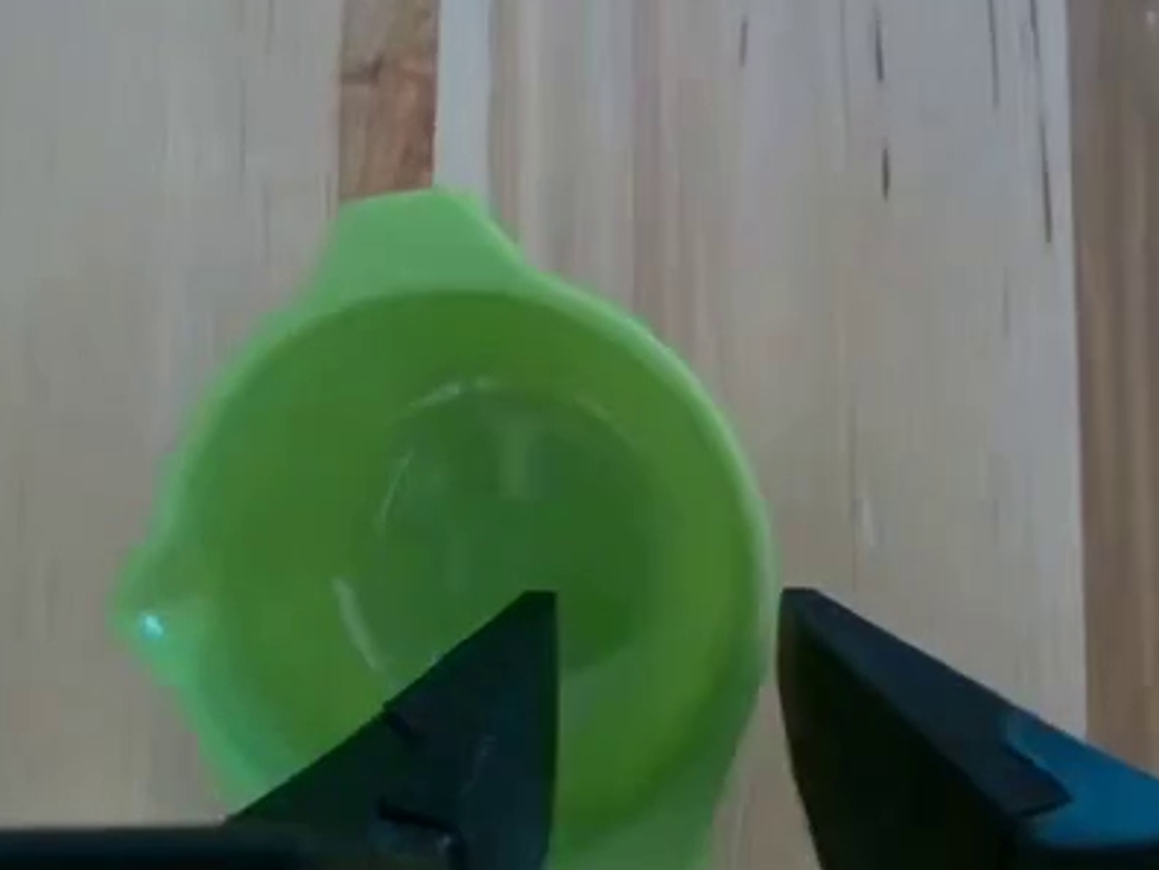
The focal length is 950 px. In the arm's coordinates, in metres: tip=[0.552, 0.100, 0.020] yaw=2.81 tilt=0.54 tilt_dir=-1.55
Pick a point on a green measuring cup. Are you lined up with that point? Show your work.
Green measuring cup: pixel (456, 494)
Where the gripper would land: (686, 626)
Error right in the image ≈ -0.029 m
Error up in the image ≈ 0.016 m
Image right, in the arm's axes = (cos(yaw), sin(yaw)) = (cos(2.81), sin(2.81)) = (-0.946, 0.326)
Image up, in the arm's axes = (-sin(yaw), cos(yaw)) = (-0.326, -0.946)
Move = error right * image right + error up * image up = -0.029 * (-0.946, 0.326) + 0.016 * (-0.326, -0.946) = (0.022, -0.025) m
Goal = tip + move = (0.552, 0.100) + (0.022, -0.025) = (0.574, 0.075) m
Length of the move = sqrt(0.022^2 + (-0.025)^2) = 0.033 m
Lined up (within 0.02 m)? 0.033 >= 0.02, so no
